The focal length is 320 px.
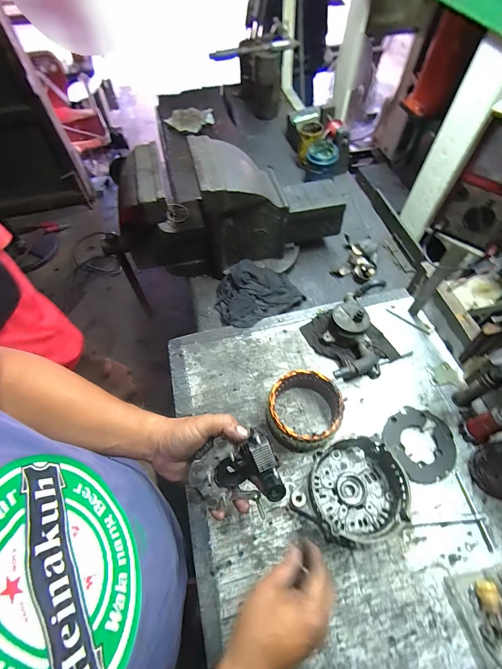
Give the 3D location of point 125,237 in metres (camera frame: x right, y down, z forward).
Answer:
(-0.283, -0.218, 0.710)

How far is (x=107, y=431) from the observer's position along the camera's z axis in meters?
0.397

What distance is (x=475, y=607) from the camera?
44.8 centimetres

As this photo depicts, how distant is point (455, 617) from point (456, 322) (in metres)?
0.486

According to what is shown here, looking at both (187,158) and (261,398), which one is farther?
(187,158)

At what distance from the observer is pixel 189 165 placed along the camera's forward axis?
43.37 inches

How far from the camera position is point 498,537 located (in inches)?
19.43

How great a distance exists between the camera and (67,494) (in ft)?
0.914

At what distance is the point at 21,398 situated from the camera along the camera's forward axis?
1.219 ft

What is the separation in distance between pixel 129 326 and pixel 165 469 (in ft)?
4.474

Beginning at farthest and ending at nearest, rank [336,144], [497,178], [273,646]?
[336,144] → [497,178] → [273,646]

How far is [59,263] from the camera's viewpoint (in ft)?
6.056

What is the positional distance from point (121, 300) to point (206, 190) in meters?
1.494

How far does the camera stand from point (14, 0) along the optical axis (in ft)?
5.683

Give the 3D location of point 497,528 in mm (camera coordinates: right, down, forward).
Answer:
(391, 308, 501)

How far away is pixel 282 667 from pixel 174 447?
240 millimetres

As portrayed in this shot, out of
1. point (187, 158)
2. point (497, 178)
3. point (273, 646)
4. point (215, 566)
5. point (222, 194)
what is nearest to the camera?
point (273, 646)

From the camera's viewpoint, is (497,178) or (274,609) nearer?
(274,609)

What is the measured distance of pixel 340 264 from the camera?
87.1 cm

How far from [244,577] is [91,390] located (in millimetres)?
359

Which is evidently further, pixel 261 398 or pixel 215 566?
pixel 261 398

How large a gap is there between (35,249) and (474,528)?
2.355 metres

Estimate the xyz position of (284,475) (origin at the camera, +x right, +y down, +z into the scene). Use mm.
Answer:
(58, 247, 550)
